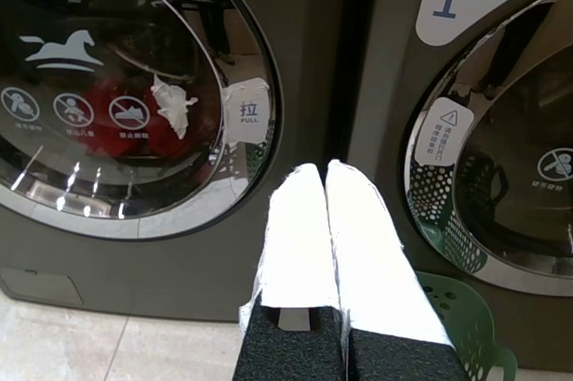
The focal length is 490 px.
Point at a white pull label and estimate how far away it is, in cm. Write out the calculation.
Pixel: (447, 123)
Endpoints: (422, 126), (462, 143)
Size in pixels = sqrt((462 - 422)^2 + (143 - 126)^2) = 43 px
True size ≈ 5.4 cm
Distance from the camera = focal length * true size / size in pixels = 490 * 5.4 / 43 = 61.5 cm
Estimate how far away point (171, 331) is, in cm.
105.7
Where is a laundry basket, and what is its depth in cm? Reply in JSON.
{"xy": [460, 307], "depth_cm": 81.0}
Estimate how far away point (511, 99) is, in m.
0.548
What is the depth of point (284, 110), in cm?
63.5
